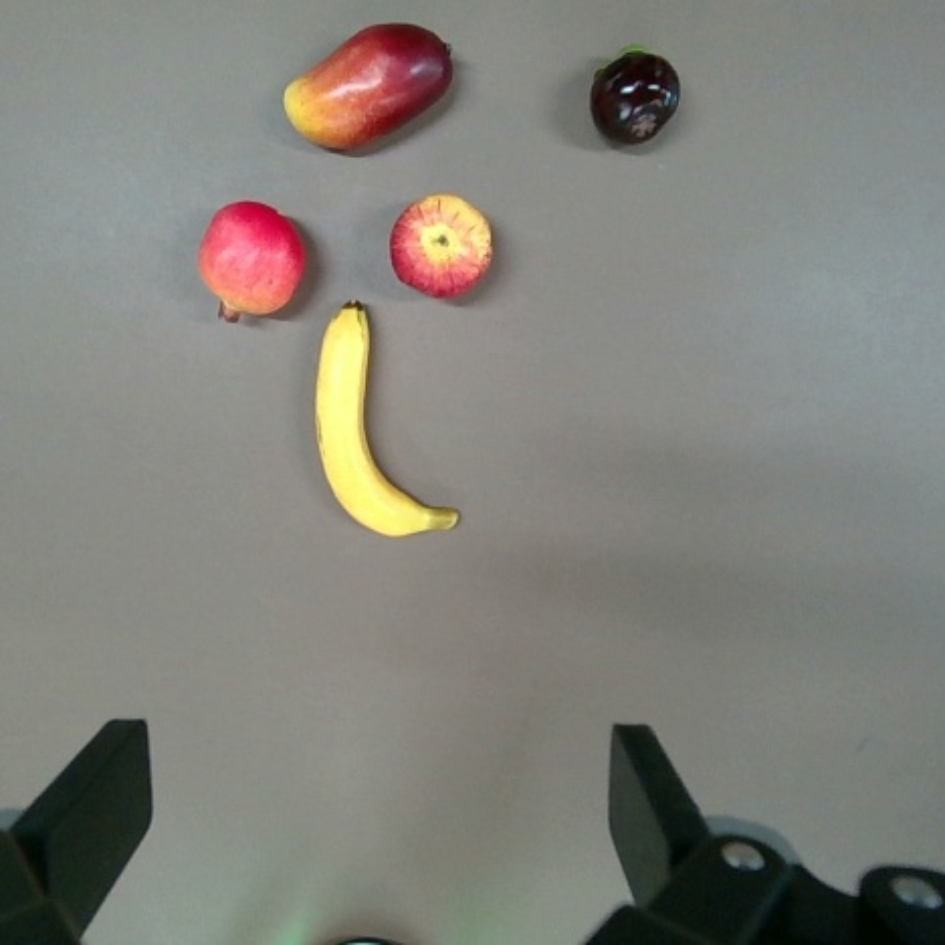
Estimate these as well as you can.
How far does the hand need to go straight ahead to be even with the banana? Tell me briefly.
44.5 cm forward.
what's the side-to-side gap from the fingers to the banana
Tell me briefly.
3.5 cm to the left, approximately.
